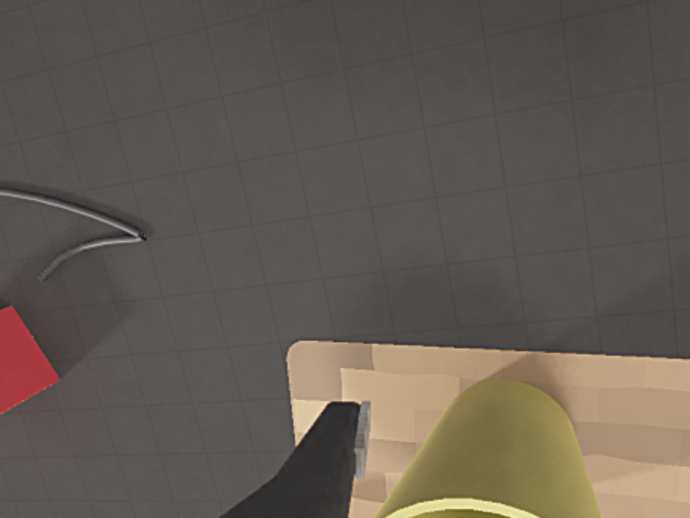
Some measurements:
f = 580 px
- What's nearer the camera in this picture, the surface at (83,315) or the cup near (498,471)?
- The cup near (498,471) sits closer.
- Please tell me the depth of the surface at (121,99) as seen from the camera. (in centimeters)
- Roughly 27.4 centimeters.
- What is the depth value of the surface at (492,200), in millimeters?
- I'd say 229 millimeters.
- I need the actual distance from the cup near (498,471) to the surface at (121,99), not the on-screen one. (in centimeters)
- Around 22.5 centimeters, point to point.
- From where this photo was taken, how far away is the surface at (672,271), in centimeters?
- Depth: 21.2 centimeters.
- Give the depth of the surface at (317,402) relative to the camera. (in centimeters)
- About 27.9 centimeters.
